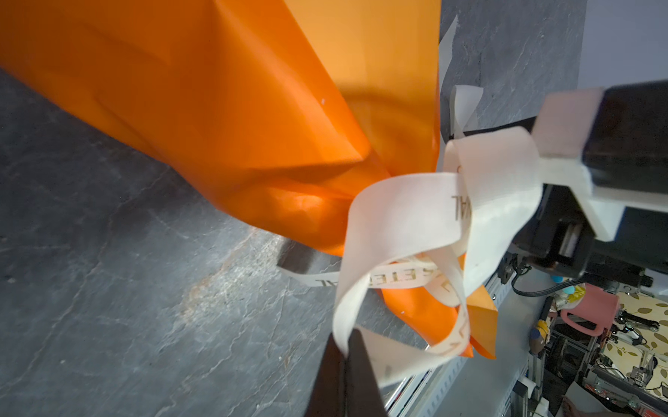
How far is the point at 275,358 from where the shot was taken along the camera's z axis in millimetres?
182

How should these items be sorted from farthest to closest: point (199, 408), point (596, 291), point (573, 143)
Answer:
1. point (596, 291)
2. point (199, 408)
3. point (573, 143)

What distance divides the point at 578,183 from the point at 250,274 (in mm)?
170

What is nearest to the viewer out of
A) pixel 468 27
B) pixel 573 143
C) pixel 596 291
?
pixel 573 143

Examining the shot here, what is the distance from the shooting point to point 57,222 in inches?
4.05

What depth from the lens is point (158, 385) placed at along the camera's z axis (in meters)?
0.14

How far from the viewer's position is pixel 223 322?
0.503ft

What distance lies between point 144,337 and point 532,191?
18.9cm

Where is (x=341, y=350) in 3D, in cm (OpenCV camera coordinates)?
(0.3, 4.2, 8.1)

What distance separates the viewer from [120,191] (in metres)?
0.11

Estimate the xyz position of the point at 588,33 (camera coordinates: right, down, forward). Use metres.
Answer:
(0.448, -0.288, 0.427)

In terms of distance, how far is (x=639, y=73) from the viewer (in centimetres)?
43.7

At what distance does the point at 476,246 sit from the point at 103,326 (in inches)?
6.71

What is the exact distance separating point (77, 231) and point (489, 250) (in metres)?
0.17

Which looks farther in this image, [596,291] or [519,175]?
[596,291]

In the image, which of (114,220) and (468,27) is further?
(468,27)

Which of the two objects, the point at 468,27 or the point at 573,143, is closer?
the point at 573,143

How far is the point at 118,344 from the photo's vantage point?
12.5cm

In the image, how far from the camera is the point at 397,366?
0.322 feet

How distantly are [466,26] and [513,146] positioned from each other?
0.19m

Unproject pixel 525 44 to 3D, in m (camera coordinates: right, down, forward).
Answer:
(0.233, -0.187, 0.298)

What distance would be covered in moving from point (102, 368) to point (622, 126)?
0.24 meters

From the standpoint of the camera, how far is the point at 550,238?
155 millimetres
